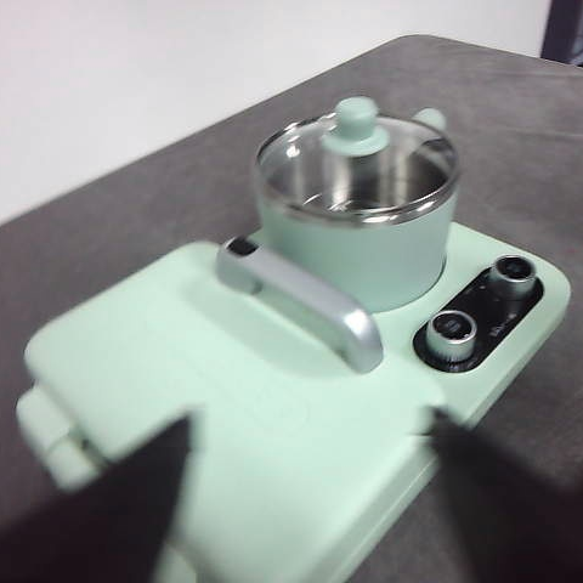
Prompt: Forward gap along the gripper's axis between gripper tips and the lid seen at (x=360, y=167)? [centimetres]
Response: 32.0 cm.

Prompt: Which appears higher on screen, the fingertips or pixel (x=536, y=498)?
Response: The fingertips.

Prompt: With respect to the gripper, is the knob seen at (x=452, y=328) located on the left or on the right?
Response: Right.

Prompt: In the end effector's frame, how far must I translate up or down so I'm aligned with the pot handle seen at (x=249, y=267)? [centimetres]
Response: Down: 4.4 cm.

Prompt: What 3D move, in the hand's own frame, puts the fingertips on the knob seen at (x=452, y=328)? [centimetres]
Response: Right: 9.7 cm; down: 8.7 cm; forward: 24.5 cm.

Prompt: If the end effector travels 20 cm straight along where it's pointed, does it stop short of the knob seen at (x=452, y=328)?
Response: Yes.

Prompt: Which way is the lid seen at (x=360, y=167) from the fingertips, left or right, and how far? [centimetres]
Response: Right: 3.6 cm.

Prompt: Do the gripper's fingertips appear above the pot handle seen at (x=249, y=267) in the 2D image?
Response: No.

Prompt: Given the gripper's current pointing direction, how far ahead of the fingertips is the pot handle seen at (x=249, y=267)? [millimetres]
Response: 251 mm.

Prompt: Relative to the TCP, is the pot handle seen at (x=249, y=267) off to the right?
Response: No.

